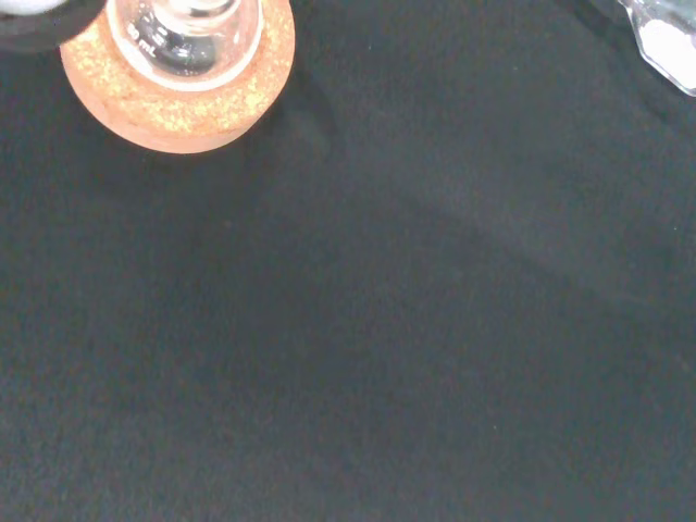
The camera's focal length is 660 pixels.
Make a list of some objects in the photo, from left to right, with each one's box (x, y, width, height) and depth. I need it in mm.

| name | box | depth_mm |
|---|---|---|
| round cork stand | [61, 0, 234, 153] | 218 |
| clear plastic object | [107, 0, 156, 91] | 212 |

